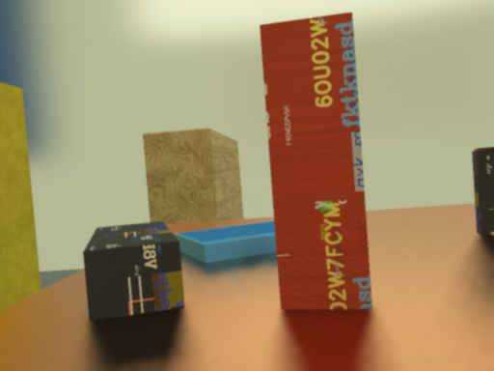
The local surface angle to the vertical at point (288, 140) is 0°.
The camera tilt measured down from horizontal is 2°.
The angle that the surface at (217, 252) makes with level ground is 90°.
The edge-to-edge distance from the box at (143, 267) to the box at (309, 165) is 0.079 m.
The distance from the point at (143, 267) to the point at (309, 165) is 0.151 m.
